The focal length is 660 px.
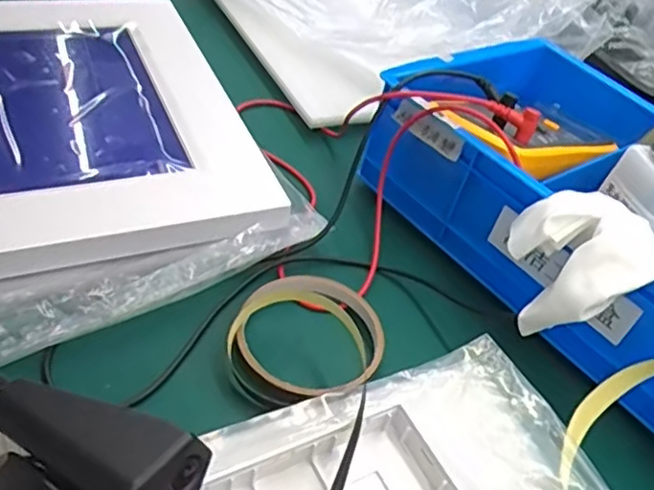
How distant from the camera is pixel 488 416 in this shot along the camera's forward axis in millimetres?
333

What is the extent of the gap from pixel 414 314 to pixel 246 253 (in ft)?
0.392

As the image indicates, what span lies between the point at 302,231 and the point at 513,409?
0.175 meters

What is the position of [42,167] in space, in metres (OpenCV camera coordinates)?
(-0.175, -0.048, 0.410)

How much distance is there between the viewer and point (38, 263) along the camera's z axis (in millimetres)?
368

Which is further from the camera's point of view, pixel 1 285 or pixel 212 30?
pixel 212 30

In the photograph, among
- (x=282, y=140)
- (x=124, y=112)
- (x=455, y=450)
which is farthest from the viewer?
(x=282, y=140)

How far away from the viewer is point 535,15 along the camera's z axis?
0.590 metres

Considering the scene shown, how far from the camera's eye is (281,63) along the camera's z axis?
22.17 inches

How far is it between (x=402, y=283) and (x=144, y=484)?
27.9 cm

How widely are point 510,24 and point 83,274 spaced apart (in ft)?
1.391

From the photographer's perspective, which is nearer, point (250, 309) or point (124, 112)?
point (250, 309)

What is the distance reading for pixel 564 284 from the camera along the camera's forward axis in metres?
0.341

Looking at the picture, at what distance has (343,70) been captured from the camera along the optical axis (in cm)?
53.2

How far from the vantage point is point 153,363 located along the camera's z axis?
0.352 metres

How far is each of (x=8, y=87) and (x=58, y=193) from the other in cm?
13.3

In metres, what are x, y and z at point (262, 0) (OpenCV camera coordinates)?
(-0.062, -0.238, 0.643)

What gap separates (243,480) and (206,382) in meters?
0.072

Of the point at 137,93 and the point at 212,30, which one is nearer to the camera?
the point at 137,93

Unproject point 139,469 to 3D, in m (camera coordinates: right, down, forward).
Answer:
(-0.052, 0.062, 0.183)

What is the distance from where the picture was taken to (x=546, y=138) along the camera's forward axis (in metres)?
0.444

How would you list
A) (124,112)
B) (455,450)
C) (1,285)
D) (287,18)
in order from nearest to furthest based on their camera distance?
(455,450)
(1,285)
(124,112)
(287,18)

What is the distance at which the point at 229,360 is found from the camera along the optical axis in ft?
1.177
